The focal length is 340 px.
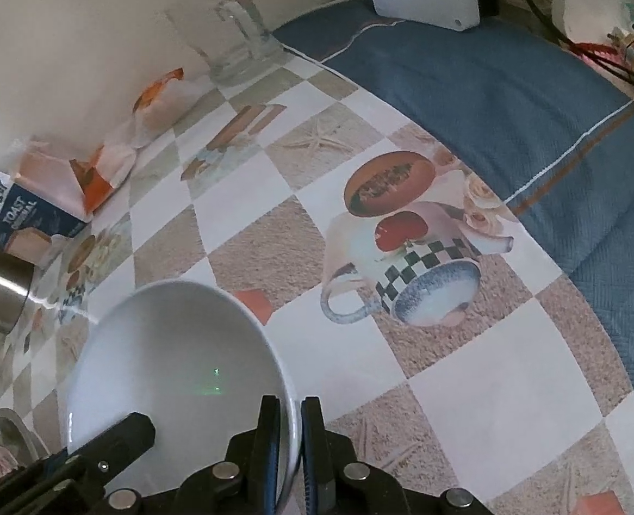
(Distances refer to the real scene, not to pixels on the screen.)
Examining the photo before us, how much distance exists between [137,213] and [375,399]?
259 mm

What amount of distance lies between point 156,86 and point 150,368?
0.341 m

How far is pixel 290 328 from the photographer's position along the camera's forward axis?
0.159 metres

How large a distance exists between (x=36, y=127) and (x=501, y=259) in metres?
0.511

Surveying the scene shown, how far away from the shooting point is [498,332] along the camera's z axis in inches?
4.78

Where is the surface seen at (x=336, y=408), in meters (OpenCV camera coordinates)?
(0.009, 0.064, 0.131)

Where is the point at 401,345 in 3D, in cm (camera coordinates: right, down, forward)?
(3.6, 3.6, 13.5)

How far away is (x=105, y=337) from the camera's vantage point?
132 mm

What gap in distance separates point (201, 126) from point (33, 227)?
0.227 meters

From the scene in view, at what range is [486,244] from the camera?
142 mm

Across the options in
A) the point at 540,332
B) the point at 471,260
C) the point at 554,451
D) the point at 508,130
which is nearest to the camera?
the point at 554,451

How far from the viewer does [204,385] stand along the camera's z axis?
0.429 ft

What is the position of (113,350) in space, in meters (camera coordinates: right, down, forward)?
(-0.097, 0.041, 0.133)

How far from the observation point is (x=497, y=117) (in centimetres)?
17.5

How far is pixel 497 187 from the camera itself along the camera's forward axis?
0.502 feet

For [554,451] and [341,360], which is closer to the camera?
[554,451]

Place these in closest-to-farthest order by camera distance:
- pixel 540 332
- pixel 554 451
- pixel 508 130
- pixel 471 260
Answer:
1. pixel 554 451
2. pixel 540 332
3. pixel 471 260
4. pixel 508 130

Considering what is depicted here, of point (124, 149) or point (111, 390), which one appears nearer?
point (111, 390)

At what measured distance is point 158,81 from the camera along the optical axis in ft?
1.092

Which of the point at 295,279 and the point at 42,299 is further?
the point at 42,299

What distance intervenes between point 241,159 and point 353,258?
131 mm

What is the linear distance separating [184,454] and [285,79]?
12.11 inches

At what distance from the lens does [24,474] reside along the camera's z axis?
8.4 cm
